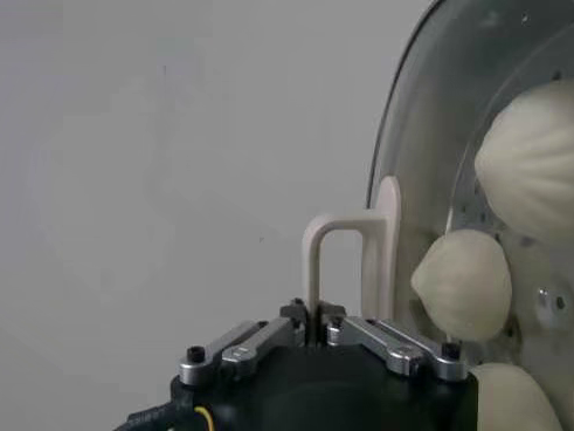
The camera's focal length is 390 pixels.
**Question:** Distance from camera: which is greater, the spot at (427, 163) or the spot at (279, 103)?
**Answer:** the spot at (279, 103)

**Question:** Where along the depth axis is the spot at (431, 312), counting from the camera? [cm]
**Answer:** 26.8 cm

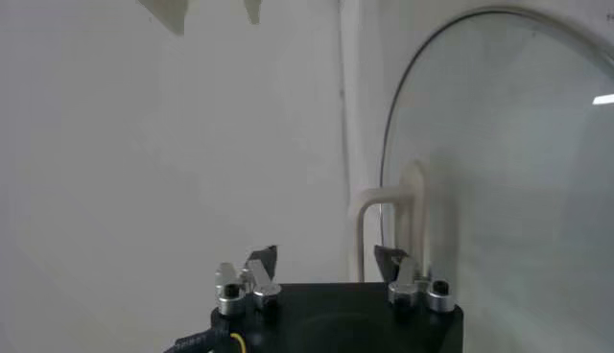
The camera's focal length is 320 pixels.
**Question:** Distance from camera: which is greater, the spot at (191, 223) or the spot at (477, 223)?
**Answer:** the spot at (191, 223)

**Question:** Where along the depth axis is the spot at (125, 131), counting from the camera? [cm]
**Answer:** 52.7 cm

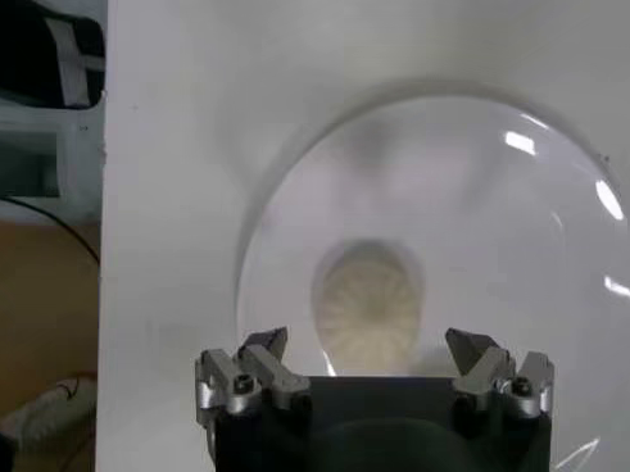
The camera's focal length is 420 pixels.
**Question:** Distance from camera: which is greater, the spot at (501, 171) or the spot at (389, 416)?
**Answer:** the spot at (501, 171)

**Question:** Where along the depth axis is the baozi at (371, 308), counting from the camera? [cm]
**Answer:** 32.5 cm

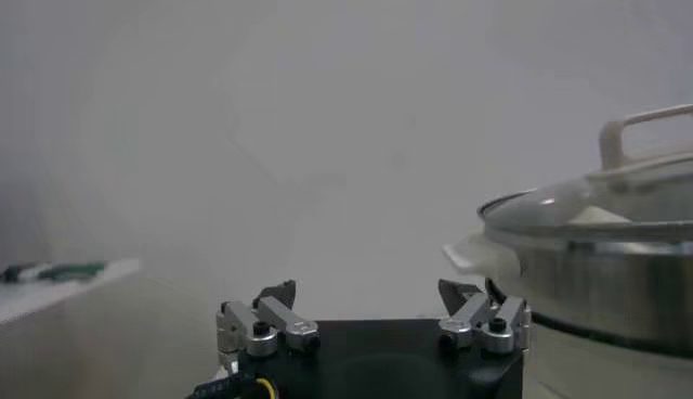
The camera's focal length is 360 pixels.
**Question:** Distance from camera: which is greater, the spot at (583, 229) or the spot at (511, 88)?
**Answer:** the spot at (511, 88)

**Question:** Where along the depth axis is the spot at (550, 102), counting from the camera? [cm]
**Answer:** 62.4 cm

